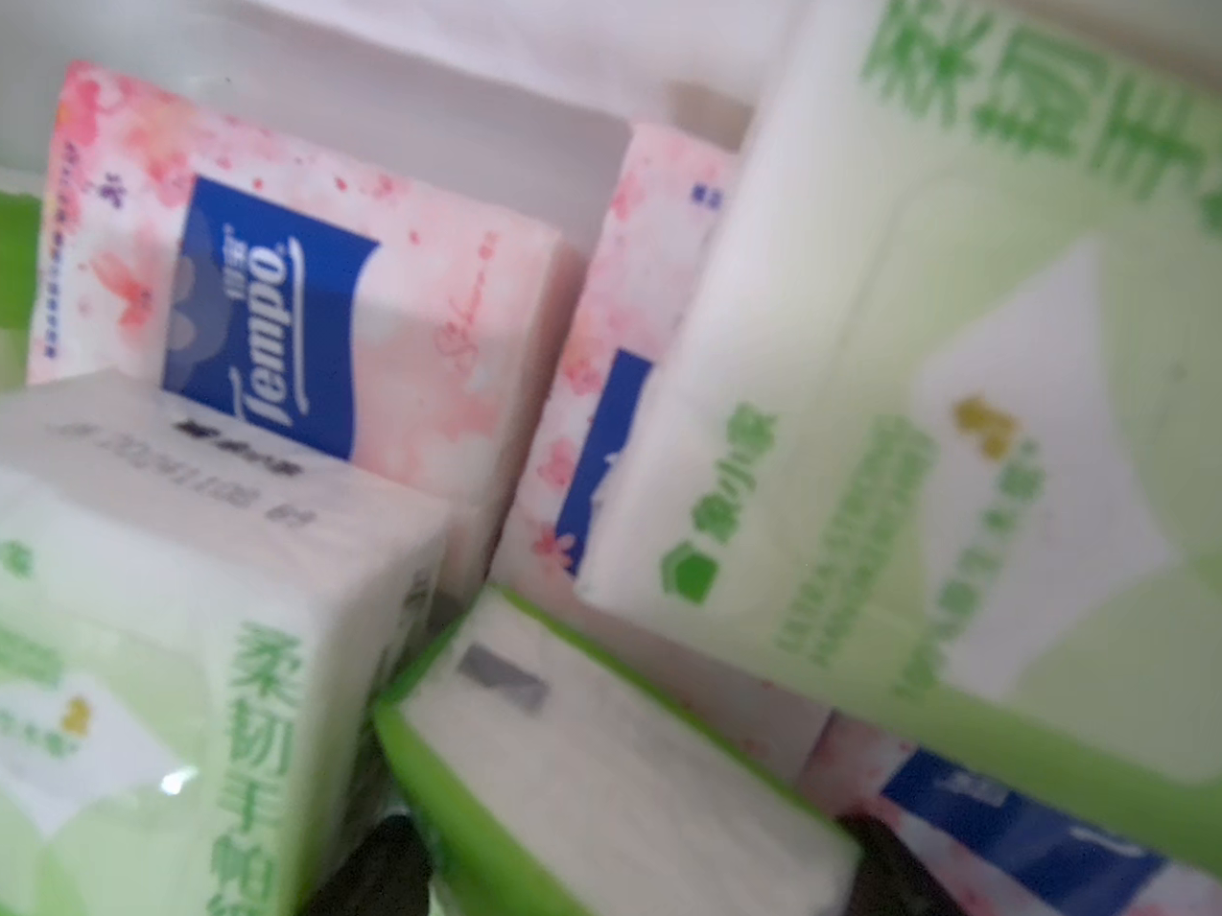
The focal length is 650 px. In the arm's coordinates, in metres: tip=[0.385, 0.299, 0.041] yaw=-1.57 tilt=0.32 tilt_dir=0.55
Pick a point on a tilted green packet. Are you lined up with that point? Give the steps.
Tilted green packet: at (602, 781)
Going straight down, the gripper lands at: (629, 840)
Offset right in the image ~ 0.000 m
Offset up in the image ~ 0.020 m
Image right, in the arm's axes = (cos(yaw), sin(yaw)) = (cos(-1.57), sin(-1.57)) = (0.001, -1.000)
Image up, in the arm's axes = (-sin(yaw), cos(yaw)) = (1.000, 0.001)
Move = offset right * image right + offset up * image up = 0.000 * (0.001, -1.000) + 0.020 * (1.000, 0.001) = (0.020, 0.000) m
New position = tip + move = (0.385, 0.299) + (0.020, 0.000) = (0.405, 0.299) m
Length of the move = sqrt(0.020**2 + 0.000**2) = 0.02000 m
Lined up (within 0.02 m)? 0.02000 >= 0.02, so no
